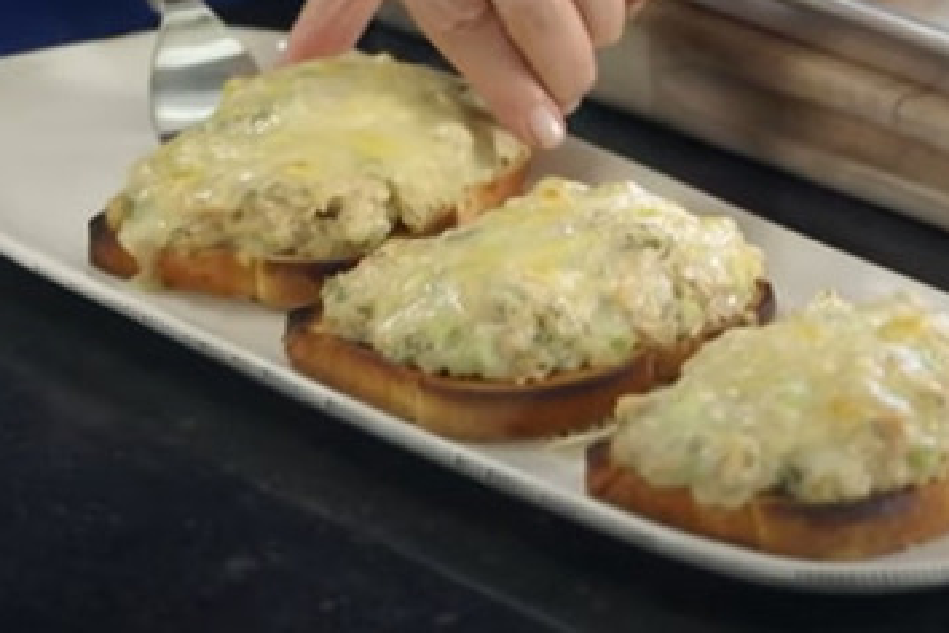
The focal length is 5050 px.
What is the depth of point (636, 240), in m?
1.22
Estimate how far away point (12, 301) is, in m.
1.28
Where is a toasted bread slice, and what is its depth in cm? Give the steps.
Position in the image: (534, 312)
Edge pixels: (293, 360), (765, 258)
Apparent span = √((765 - 293)² + (360 - 258)²) = 483 px
Actual span ≈ 11.5 cm
Depth = focal length × actual span / apparent span = 5050 × 11.5 / 483 = 120.2 cm
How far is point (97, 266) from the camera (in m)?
1.28
